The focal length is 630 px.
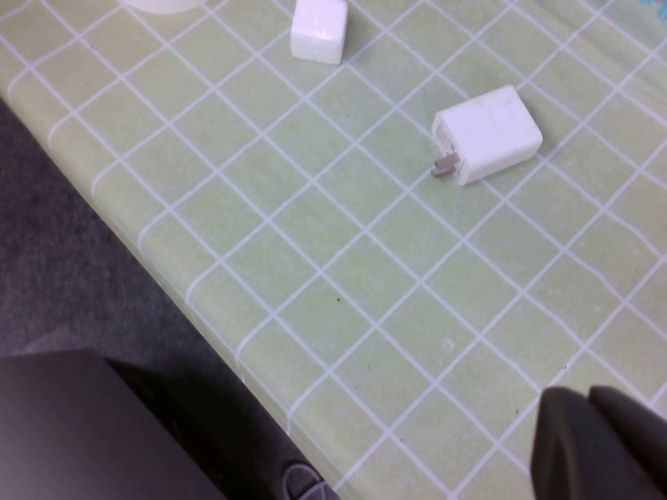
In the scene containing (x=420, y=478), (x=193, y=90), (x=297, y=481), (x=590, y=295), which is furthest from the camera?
(x=297, y=481)

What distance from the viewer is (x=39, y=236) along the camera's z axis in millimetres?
1096

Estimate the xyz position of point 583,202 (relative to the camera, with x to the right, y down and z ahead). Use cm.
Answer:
(16.5, -3.6, 40.5)

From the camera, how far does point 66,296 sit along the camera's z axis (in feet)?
3.494

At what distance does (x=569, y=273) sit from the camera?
0.389 metres

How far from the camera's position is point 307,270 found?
386 mm

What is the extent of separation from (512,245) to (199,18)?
10.37 inches

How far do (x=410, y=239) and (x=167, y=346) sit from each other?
73.7cm

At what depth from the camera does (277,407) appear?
0.374m

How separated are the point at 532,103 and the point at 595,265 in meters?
0.118

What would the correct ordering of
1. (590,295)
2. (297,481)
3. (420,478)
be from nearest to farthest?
(420,478)
(590,295)
(297,481)

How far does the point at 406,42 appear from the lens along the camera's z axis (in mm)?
441

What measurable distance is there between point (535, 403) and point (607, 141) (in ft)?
0.604

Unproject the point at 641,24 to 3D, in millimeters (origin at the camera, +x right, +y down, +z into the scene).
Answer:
(226, -168, 452)

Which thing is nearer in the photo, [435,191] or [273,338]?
[273,338]

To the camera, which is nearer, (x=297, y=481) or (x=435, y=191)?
(x=435, y=191)

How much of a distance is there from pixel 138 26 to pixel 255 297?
0.212m

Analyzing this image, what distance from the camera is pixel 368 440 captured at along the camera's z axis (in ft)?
1.160

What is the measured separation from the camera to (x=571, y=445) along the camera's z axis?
9.1cm

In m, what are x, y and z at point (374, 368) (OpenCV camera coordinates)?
(0.029, 0.064, 0.367)

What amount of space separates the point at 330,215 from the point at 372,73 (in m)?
0.109

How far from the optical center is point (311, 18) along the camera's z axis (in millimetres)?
409

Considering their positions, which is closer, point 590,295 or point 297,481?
point 590,295
